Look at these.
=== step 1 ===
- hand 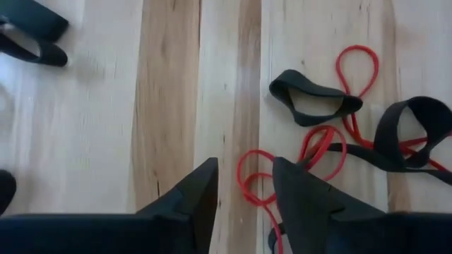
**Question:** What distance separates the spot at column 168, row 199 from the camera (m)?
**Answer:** 0.065

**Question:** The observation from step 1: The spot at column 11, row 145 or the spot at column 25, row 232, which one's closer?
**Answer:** spot at column 25, row 232

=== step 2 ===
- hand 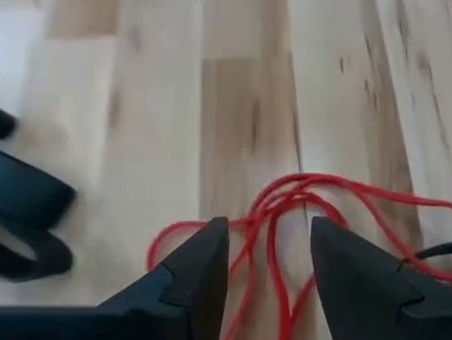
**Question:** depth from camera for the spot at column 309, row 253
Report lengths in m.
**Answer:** 0.139

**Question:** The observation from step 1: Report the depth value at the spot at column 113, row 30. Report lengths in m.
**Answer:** 0.165

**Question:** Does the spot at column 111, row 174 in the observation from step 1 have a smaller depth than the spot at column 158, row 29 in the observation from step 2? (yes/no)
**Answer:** Yes.

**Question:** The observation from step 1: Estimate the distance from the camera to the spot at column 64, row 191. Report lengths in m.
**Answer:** 0.153

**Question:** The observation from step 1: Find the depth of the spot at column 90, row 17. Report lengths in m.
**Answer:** 0.166

